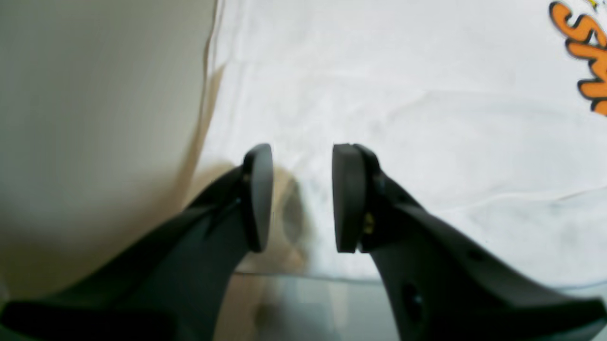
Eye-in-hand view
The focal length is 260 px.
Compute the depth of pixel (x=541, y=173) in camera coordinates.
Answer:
Roughly 159 mm from the viewpoint.
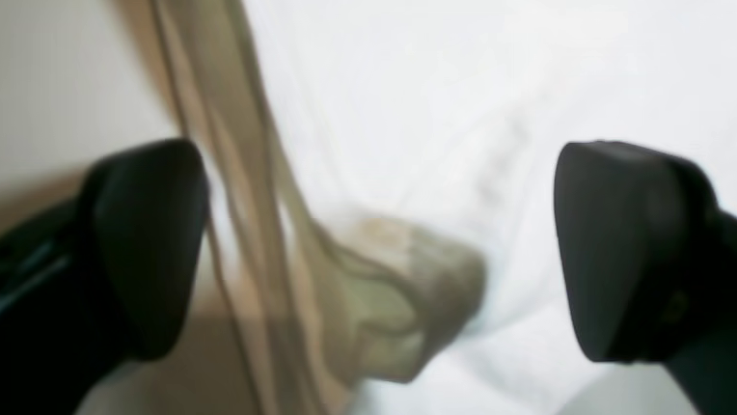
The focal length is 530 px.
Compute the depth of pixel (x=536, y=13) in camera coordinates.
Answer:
Roughly 202 mm from the viewpoint.
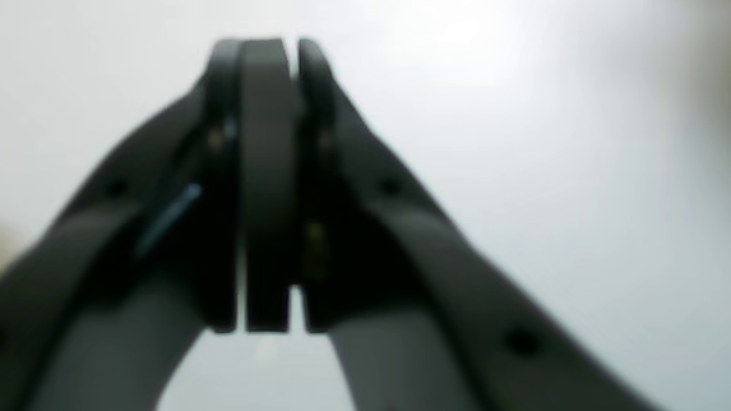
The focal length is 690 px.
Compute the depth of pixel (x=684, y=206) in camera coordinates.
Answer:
Roughly 240 mm from the viewpoint.
